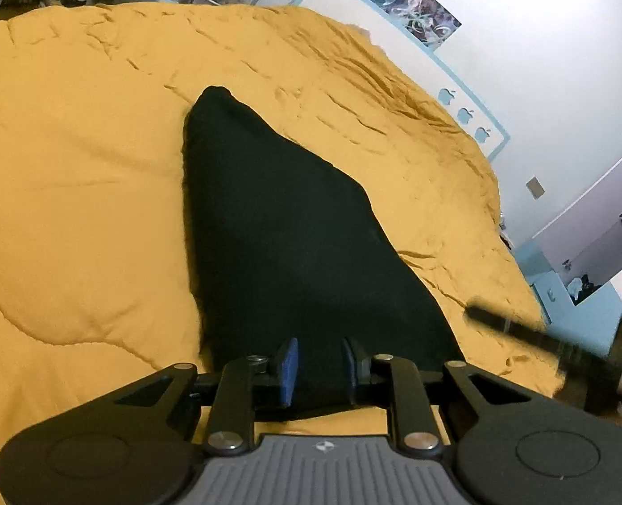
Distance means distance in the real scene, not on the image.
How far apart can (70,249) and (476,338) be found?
0.484m

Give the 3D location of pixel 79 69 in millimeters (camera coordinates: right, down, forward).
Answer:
(-210, -166, 215)

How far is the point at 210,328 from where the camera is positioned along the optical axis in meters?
0.162

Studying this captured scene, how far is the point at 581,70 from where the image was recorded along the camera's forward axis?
3.968 feet

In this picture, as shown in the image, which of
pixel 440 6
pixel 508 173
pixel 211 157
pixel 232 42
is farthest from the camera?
pixel 508 173

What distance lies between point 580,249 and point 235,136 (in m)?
2.117

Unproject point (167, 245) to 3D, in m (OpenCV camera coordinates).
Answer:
(-0.084, -0.004, 0.185)

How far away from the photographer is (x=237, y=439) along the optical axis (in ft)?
0.198

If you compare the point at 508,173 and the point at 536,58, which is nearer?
the point at 536,58

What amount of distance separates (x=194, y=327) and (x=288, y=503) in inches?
4.95

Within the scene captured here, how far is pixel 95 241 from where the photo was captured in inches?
5.63

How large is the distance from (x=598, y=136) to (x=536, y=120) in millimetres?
479

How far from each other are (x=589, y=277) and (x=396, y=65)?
158.2 cm

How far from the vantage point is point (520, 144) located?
1.590 meters

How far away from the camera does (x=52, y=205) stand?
13.2 centimetres

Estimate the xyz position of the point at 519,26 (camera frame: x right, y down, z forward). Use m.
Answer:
(1.079, -1.217, 1.212)

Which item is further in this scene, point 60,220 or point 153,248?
point 153,248

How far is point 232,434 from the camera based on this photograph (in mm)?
62

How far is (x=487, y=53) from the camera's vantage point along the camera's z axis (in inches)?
52.36

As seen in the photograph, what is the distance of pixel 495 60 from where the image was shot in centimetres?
134.3

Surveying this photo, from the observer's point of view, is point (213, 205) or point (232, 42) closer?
point (213, 205)

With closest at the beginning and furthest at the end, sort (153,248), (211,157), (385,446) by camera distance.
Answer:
(385,446) < (153,248) < (211,157)

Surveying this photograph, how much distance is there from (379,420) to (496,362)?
32.8 cm
